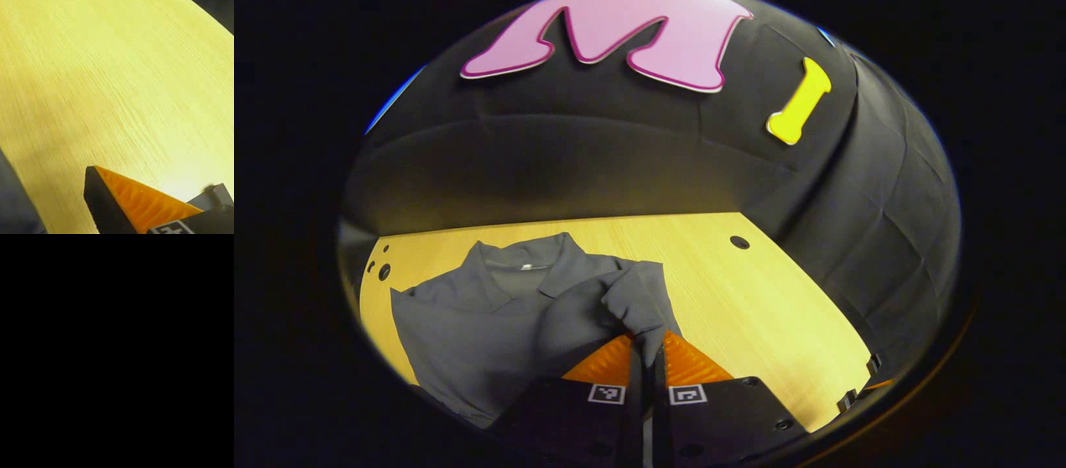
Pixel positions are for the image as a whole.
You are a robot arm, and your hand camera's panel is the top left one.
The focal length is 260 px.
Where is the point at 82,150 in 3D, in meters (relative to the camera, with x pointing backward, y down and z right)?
(-0.260, 0.040, -0.034)

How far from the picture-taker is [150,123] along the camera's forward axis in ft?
0.907

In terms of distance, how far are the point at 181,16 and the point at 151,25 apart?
5.3cm

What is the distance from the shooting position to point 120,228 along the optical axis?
104mm

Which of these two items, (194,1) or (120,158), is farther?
(194,1)

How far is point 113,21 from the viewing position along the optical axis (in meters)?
0.339

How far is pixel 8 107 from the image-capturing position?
274 mm

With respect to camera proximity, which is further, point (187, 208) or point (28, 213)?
point (28, 213)

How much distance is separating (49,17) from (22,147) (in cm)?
22.0

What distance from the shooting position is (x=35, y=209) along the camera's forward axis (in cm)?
22.5

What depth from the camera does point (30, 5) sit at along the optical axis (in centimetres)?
35.2

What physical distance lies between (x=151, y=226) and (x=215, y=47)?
0.967 feet

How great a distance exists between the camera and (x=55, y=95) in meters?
0.284

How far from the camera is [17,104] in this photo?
0.906 ft

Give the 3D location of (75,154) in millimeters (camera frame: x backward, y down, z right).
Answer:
(-258, 44, -41)

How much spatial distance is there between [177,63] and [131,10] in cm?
12.0
